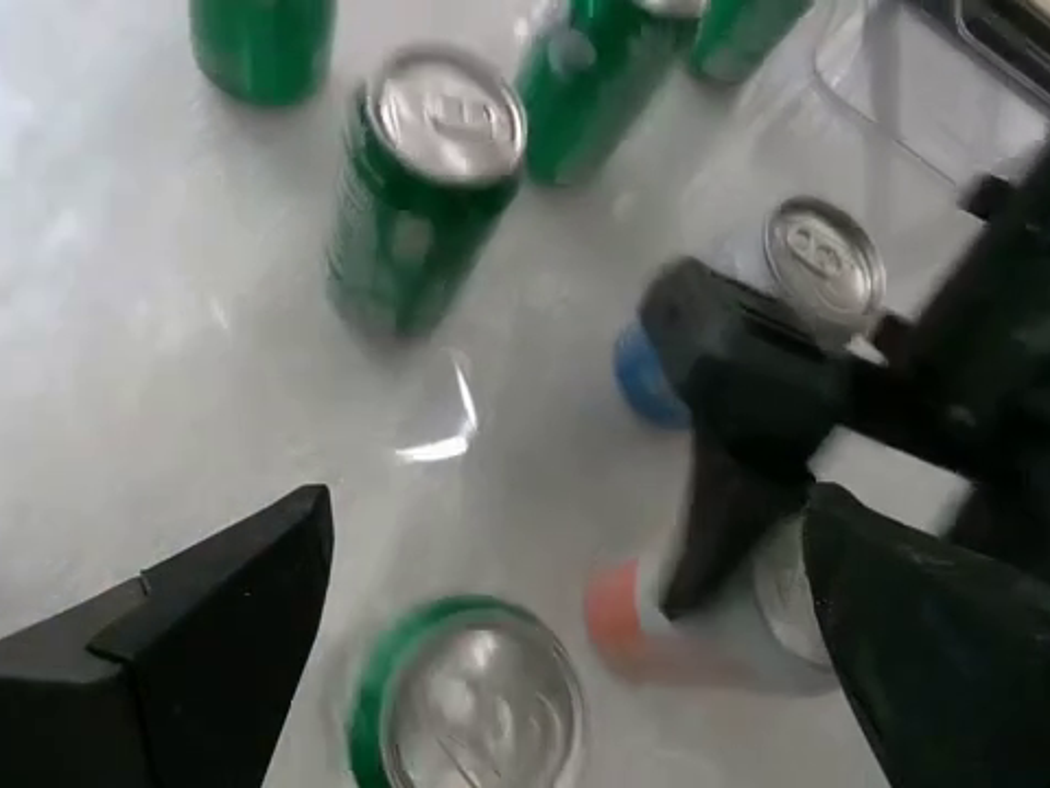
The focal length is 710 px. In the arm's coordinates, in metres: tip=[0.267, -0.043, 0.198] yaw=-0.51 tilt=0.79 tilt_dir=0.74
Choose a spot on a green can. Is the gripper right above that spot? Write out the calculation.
Green can: pixel (469, 699)
Where the gripper would land: (436, 597)
Offset right in the picture: about 0.008 m
Offset up in the picture: about -0.026 m
Picture right, in the arm's axes = (cos(yaw), sin(yaw)) = (cos(-0.51), sin(-0.51)) = (0.873, -0.488)
Picture up, in the arm's axes = (-sin(yaw), cos(yaw)) = (0.488, 0.873)
Move = offset right * picture right + offset up * picture up = 0.008 * (0.873, -0.488) + (-0.026) * (0.488, 0.873) = (-0.006, -0.027) m
Goal = tip + move = (0.267, -0.043) + (-0.006, -0.027) = (0.261, -0.070) m
Distance to move = sqrt((-0.006)^2 + (-0.027)^2) = 0.028 m
Lined up (within 0.02 m)? 0.028 >= 0.02, so no
